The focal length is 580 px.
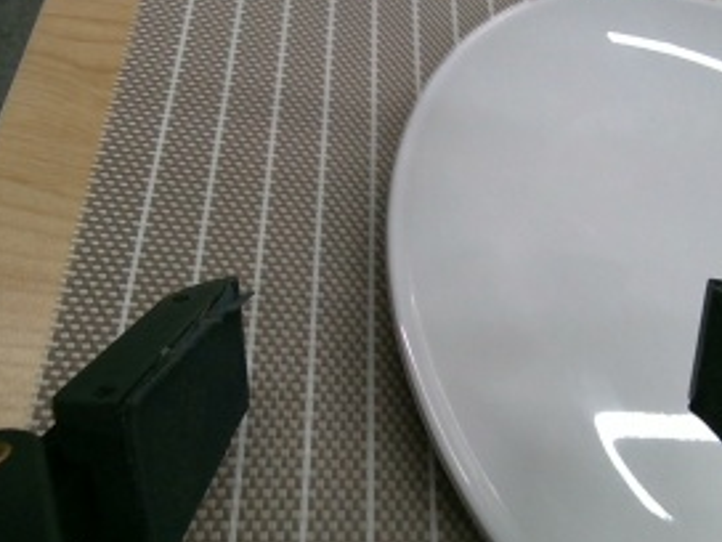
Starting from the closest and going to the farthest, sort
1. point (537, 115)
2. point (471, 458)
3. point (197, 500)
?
1. point (197, 500)
2. point (471, 458)
3. point (537, 115)

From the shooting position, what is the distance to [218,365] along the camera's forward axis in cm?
8.3

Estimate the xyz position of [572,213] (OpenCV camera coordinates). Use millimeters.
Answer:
(57, -15, 150)

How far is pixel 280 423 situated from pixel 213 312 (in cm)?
4.2

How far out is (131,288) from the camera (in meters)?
0.124

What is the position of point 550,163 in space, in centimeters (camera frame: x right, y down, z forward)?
(5.2, -2.9, 15.4)

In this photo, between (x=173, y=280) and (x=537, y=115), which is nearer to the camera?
(x=173, y=280)

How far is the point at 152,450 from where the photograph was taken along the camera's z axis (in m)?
0.066

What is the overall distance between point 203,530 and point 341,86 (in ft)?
0.367

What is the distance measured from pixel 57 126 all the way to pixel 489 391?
4.51 inches

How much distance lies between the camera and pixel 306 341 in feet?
0.409

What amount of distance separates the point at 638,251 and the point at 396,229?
2.93 inches

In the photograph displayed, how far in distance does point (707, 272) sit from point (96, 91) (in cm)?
16.4

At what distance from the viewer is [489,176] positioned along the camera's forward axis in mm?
143

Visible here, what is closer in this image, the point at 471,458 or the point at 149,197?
the point at 471,458

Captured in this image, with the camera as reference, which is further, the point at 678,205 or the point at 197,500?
the point at 678,205

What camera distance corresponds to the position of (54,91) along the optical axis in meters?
0.143

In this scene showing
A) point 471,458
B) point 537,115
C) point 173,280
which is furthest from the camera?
point 537,115

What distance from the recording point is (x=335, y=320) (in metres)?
0.127

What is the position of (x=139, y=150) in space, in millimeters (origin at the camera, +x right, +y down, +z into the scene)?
(-51, -28, 139)

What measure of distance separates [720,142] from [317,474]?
161mm

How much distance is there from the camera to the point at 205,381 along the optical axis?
0.258ft

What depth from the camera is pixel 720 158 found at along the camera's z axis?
0.171 m
